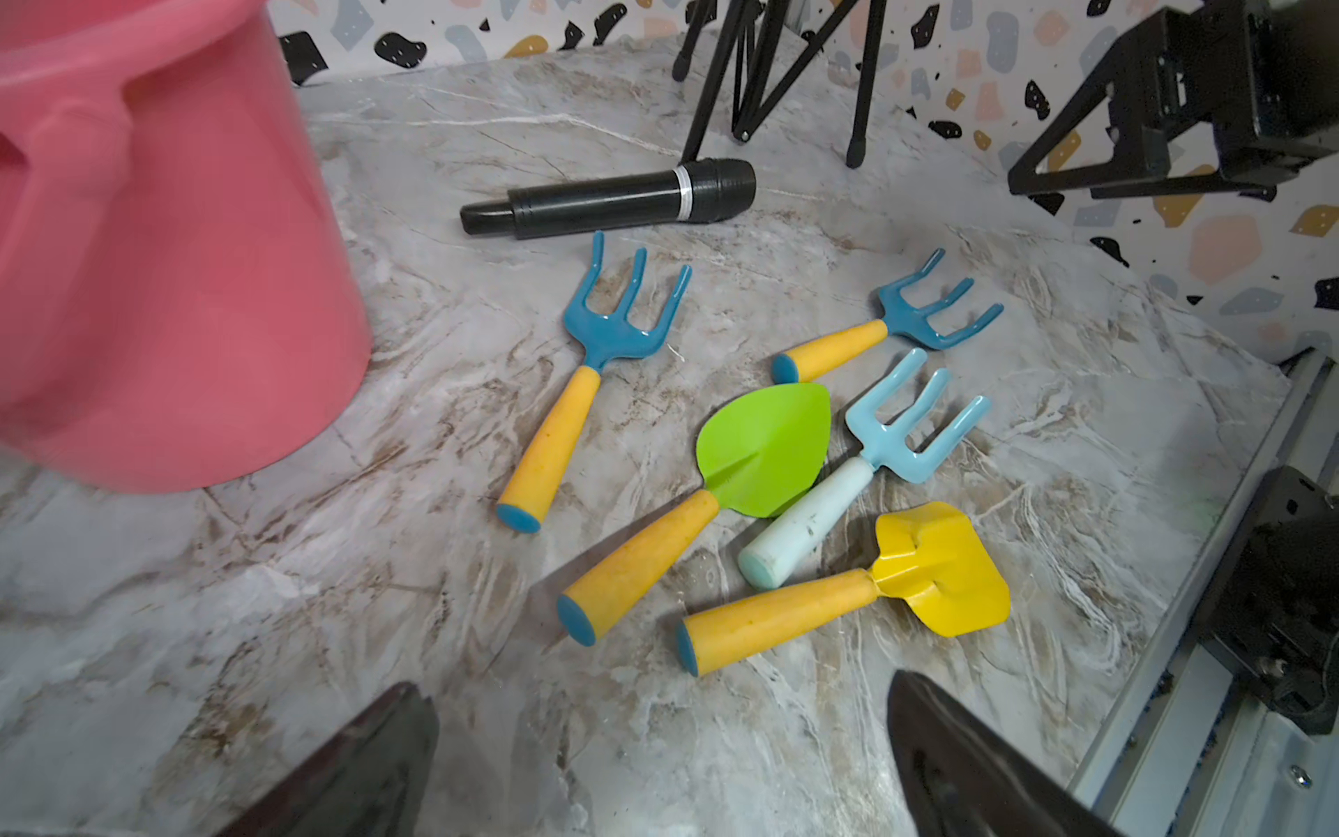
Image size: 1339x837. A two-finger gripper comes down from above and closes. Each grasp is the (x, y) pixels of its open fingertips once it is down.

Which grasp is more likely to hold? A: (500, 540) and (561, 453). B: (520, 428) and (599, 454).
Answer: B

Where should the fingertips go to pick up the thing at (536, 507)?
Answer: [[521, 434], [592, 461]]

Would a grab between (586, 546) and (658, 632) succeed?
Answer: Yes

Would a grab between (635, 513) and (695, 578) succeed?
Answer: Yes

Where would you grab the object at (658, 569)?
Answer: [[619, 529], [676, 597]]

